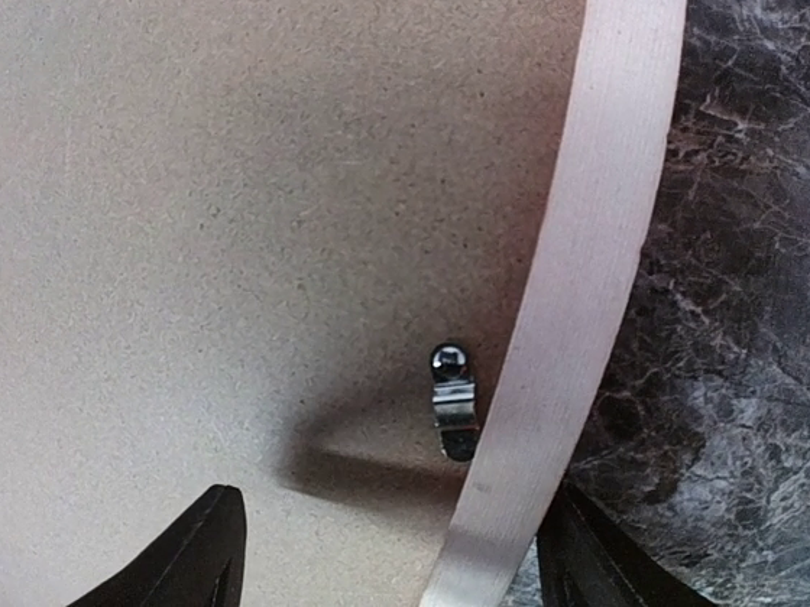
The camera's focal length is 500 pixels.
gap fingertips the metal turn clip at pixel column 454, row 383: 3.0 cm
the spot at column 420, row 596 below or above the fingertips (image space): below
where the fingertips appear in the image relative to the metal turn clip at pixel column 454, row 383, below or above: below
